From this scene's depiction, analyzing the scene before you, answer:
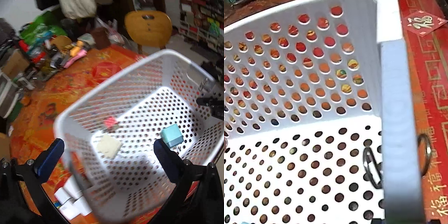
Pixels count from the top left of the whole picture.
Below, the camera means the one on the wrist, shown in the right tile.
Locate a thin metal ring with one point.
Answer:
(373,167)

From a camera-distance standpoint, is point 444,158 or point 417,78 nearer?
point 444,158

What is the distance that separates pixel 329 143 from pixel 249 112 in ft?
0.33

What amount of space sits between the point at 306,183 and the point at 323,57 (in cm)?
11.4

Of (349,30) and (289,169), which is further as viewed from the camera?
(289,169)

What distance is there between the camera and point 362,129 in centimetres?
24.2

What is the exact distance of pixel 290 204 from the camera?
0.22 meters

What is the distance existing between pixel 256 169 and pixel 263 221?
0.192ft

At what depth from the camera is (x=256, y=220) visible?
0.740 feet

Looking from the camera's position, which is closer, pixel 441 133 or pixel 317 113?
pixel 441 133

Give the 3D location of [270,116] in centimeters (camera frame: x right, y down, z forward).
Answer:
(-7.2, 0.3, 26.9)

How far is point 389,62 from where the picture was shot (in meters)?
0.10

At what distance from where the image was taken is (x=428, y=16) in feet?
1.13

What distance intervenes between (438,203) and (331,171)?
10.0 cm

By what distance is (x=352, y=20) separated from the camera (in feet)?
0.63

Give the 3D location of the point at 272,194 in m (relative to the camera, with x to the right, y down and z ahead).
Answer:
(-0.065, 0.077, 0.235)

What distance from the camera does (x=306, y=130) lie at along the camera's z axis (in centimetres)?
26.4

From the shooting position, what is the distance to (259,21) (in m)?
0.22
